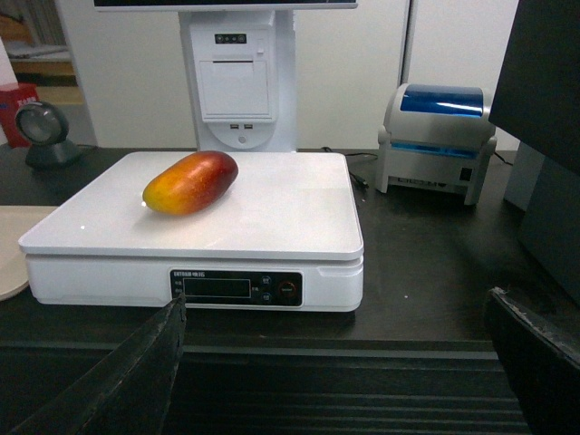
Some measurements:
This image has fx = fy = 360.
Estimate the real-world distance between the point at column 500, row 254 and the label printer seen at column 437, row 137. Use cm. No need to be exact. 21 cm
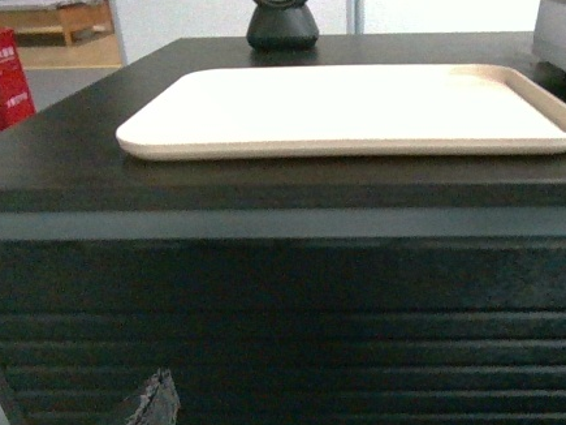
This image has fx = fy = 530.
Estimate the real-world distance between the point at column 186, row 346 and the point at column 25, row 365. Use cm. No need to be exact. 12 cm
